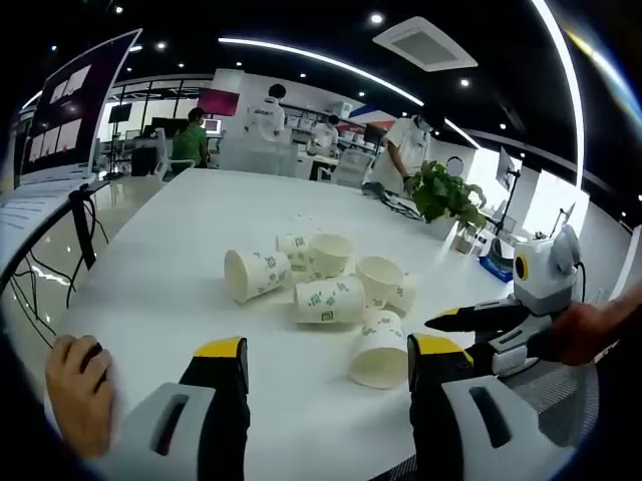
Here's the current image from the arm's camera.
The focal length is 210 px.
Operator: Which way should I push the paper cup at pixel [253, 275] to get it closer to the potted plant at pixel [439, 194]: right or left, from the camera's view? Answer in JSON.
Robot: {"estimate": "right"}
Operator: Gust hitting the potted plant on its outward-facing side: would it move left or right in the photo? Answer in JSON.
Robot: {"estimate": "left"}
Operator: Of the monitor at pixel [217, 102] and the potted plant, is the monitor the one that isn't nearer the camera? Answer in JSON.
Robot: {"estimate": "yes"}
